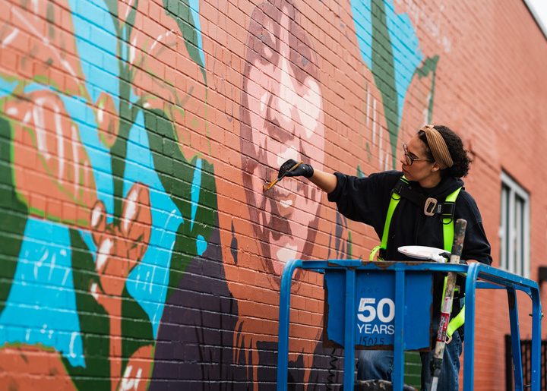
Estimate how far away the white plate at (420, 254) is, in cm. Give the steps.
Edge pixels: (397, 249), (449, 256)
Physical size ≈ 29.1 cm
Size in pixels = √((449 − 397)² + (256 − 249)²) = 52 px
Focal length ≈ 900 px
Depth = focal length × physical size ÷ size in pixels = 900 × 29.1 ÷ 52 = 503.7 cm
